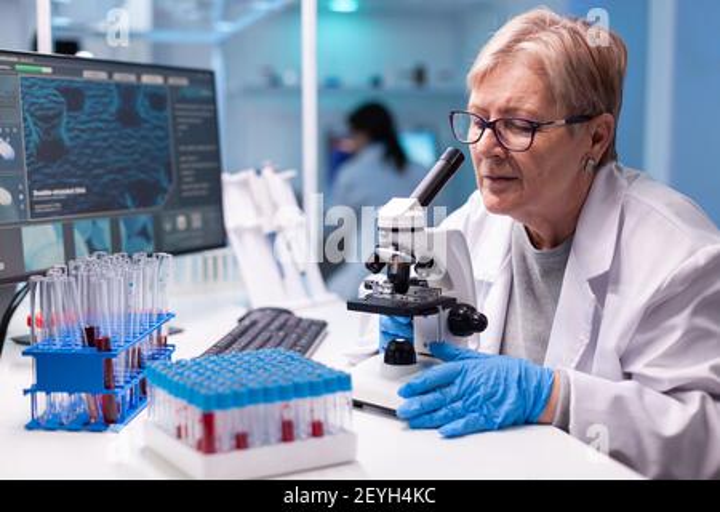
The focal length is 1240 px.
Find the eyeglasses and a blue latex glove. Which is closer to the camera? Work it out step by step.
Eyeglasses: at (504, 128), depth: about 135.7 cm
Blue latex glove: at (476, 392), depth: about 118.9 cm
Comparison: 118.9 < 135.7
Closer: blue latex glove
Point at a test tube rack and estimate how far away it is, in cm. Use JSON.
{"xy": [250, 415], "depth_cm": 105.8}
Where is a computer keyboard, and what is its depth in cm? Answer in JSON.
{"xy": [271, 333], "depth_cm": 150.6}
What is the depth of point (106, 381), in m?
1.166
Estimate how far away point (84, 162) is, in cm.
153.1
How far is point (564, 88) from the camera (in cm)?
134.6
